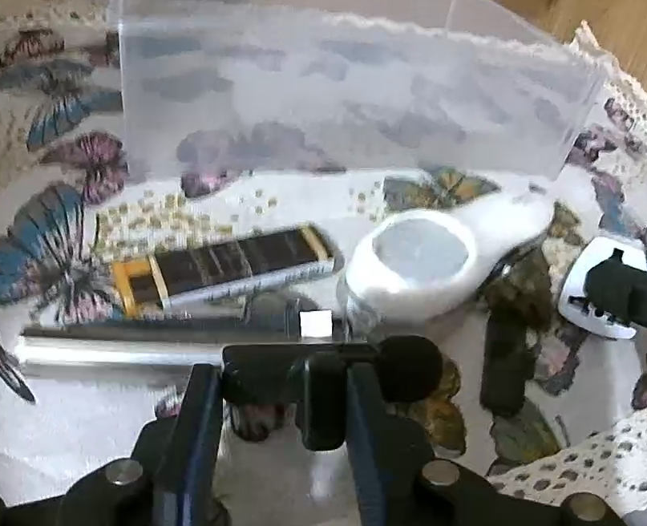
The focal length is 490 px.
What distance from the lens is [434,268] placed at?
15.3 cm

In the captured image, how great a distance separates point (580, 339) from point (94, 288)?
0.191m

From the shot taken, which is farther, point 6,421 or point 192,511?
point 6,421

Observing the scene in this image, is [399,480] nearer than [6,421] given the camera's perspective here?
Yes

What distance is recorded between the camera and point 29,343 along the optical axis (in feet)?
0.408

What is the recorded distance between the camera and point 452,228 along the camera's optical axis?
0.553 feet

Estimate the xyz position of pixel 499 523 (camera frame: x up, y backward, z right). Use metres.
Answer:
(-0.039, -0.063, 0.027)

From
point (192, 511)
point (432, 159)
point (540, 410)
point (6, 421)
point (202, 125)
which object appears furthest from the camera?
point (432, 159)

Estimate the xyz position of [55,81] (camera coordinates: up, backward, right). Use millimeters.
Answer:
(106, -242, -154)

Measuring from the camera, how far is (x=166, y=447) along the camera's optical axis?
0.265 feet

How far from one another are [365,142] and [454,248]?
87 millimetres

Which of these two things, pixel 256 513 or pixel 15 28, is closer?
pixel 256 513

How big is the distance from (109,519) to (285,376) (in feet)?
0.200

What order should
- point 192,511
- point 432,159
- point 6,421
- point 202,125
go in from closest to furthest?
point 192,511, point 6,421, point 202,125, point 432,159

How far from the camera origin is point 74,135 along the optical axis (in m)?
0.213

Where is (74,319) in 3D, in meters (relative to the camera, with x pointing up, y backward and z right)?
(-0.019, -0.147, -0.082)

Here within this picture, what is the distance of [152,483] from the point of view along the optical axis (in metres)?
0.071

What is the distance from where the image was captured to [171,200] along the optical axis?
194 mm

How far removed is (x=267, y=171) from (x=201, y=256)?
70 millimetres

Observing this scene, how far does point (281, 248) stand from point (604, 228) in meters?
0.199

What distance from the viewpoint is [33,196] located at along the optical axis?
179 millimetres

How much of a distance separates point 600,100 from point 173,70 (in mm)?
437

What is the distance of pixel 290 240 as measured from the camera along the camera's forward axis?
0.181 meters
